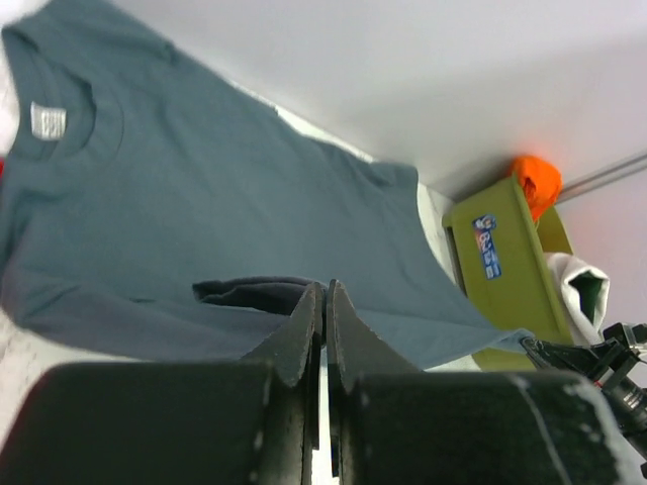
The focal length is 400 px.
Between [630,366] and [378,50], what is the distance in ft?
1.684

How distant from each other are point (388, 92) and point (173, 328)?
45.0 cm

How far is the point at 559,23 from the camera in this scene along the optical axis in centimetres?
50.1

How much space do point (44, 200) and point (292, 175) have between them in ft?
0.989

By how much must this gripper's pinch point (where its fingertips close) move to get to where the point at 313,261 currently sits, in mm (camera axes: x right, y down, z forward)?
(-19, 4, 375)

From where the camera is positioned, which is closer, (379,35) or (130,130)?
(130,130)

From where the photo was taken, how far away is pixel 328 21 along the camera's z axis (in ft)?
1.567

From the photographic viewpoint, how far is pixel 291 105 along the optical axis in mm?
598

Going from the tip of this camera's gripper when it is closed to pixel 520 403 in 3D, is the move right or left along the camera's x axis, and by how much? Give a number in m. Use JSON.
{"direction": "right", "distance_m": 0.017}

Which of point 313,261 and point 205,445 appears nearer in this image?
point 205,445

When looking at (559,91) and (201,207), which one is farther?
(559,91)

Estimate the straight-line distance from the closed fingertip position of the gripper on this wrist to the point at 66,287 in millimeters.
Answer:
261

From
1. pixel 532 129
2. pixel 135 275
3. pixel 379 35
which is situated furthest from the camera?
pixel 532 129

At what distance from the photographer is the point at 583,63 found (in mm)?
560

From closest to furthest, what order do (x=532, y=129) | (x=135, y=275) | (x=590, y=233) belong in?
(x=135, y=275) → (x=532, y=129) → (x=590, y=233)

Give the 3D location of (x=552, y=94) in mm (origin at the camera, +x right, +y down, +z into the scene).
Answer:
(349, -234, 614)

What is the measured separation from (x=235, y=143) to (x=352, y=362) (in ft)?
1.539

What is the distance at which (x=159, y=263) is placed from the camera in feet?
1.245

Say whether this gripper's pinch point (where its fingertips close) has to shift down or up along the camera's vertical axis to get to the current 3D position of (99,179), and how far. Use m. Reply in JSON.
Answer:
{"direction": "up", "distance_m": 0.080}

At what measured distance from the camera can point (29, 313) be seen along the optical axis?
0.948 feet

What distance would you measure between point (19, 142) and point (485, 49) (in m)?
0.543

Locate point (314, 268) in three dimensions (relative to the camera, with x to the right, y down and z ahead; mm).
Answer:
(-19, 32, 522)

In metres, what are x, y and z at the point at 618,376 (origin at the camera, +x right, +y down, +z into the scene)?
(0.353, 0.162, 0.479)

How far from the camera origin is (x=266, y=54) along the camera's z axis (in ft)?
1.677

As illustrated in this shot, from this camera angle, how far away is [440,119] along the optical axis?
0.650 m

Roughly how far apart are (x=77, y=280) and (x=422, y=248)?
1.775ft

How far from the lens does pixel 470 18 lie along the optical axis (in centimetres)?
48.6
